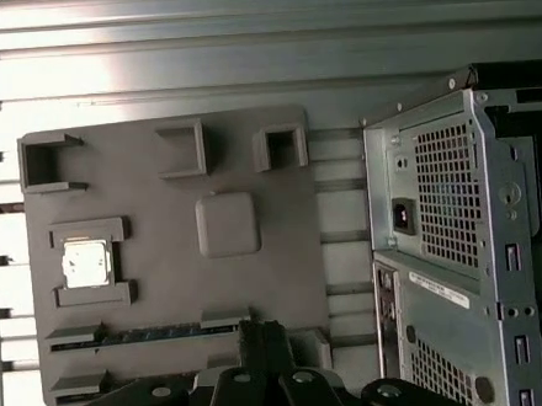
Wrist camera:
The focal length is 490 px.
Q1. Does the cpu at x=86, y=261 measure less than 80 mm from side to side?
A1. Yes

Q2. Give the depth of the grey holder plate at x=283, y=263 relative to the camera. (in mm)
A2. About 367 mm

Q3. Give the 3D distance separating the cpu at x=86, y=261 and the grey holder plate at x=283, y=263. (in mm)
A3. About 145 mm

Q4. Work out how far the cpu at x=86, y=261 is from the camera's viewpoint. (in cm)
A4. About 35.2 cm

